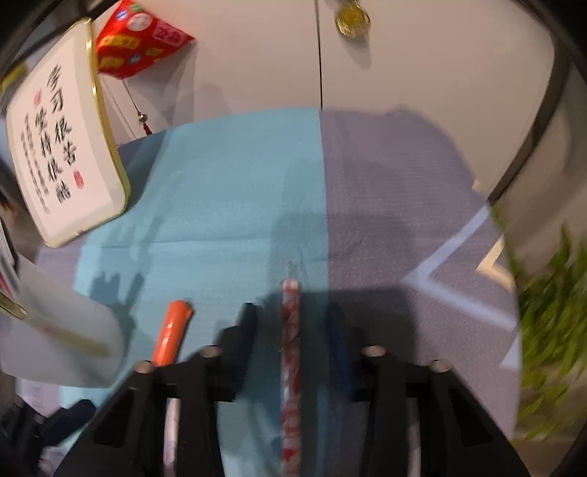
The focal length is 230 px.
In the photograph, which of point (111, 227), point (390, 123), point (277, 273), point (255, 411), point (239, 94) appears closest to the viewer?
point (255, 411)

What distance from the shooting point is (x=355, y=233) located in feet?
0.49

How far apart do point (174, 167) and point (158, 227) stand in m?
0.08

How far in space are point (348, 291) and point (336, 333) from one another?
42mm

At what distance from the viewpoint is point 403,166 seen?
0.18m

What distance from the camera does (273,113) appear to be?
0.779ft

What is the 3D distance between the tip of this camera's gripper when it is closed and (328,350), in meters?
0.03

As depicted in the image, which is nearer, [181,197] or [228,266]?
[228,266]

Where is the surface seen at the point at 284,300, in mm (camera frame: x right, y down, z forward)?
(-4, 29, 127)

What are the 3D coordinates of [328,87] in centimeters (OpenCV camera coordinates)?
(7.2, -31.5, 35.1)

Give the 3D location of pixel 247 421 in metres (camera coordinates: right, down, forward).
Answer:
(-0.025, 0.098, 0.100)

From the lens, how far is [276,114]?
0.23 metres

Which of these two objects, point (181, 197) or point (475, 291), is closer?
point (475, 291)

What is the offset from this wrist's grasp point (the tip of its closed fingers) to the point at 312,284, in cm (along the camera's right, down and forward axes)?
(1.2, -1.6, 0.7)

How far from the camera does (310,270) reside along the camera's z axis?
0.14 metres

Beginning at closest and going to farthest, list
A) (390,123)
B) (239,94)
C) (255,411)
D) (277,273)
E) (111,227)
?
(255,411) < (277,273) < (111,227) < (390,123) < (239,94)

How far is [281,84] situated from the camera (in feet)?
1.17

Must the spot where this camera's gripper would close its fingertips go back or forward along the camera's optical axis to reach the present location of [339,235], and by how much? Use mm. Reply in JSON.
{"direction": "forward", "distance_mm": 21}

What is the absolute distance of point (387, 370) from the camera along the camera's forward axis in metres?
0.07

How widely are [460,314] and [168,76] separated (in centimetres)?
60.0

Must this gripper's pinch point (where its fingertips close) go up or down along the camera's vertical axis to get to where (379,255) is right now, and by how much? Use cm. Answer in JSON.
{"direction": "up", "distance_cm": 3.3}

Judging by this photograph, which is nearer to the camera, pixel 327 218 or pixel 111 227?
pixel 327 218

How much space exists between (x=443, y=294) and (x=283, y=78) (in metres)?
0.44

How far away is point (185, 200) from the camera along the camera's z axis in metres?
0.18

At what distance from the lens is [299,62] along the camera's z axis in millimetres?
311

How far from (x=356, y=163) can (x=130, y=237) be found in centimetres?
21.5

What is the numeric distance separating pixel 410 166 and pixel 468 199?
0.206 feet
